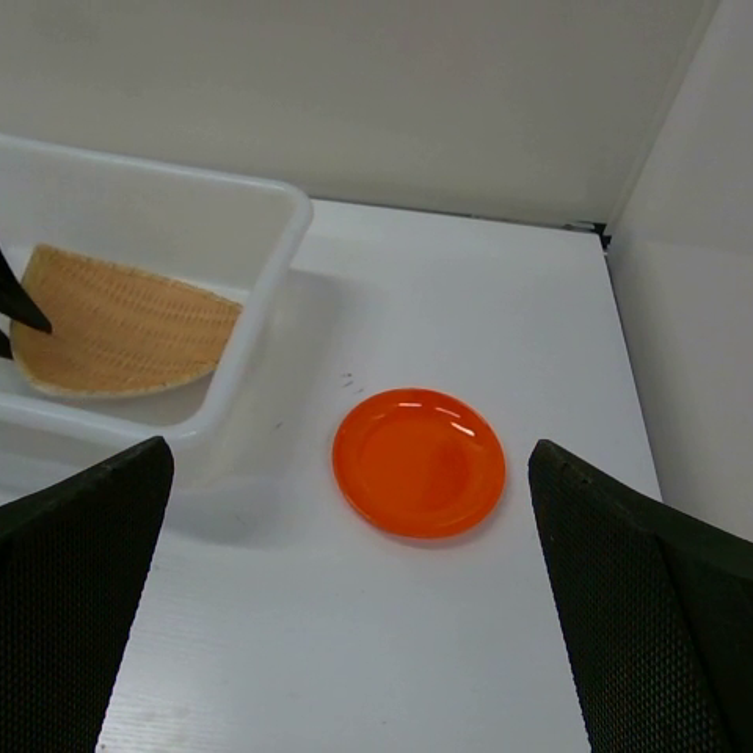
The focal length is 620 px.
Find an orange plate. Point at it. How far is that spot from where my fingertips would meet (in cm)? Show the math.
Where the fingertips would meet: at (348, 451), depth ≈ 14.9 cm
Orange plate: at (416, 458), depth ≈ 54.8 cm
Ahead = object depth − fingertip depth = 54.8 − 14.9 = 39.9 cm
Right of the fingertips ≈ 4.4 cm
Down from the fingertips ≈ 5.8 cm
Straight-line distance = √(ahead² + right² + down²) = √(39.9² + 4.4² + 5.8²) = 40.6 cm
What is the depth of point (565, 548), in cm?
12.0
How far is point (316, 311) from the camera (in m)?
0.66
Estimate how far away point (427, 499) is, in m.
0.52
